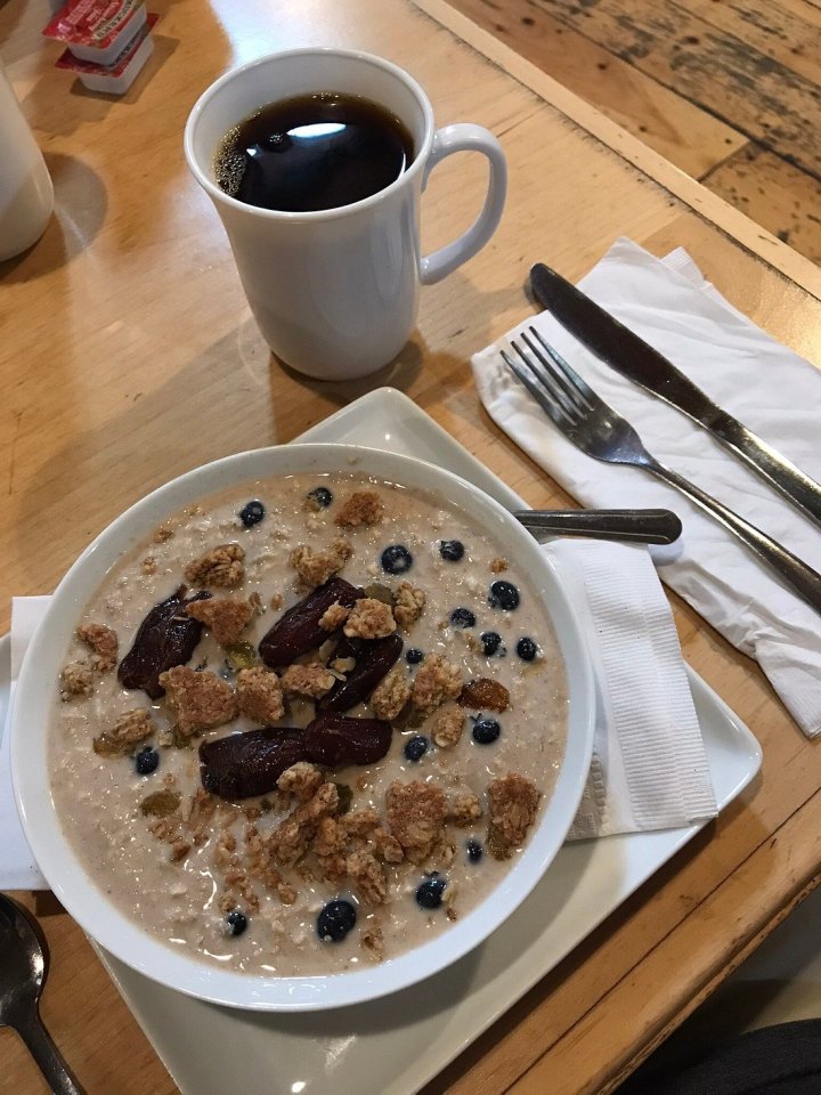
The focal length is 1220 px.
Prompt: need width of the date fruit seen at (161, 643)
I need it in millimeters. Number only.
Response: 17

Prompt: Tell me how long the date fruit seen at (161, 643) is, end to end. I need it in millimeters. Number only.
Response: 35

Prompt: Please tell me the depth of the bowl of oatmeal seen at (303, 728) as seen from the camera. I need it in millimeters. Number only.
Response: 357

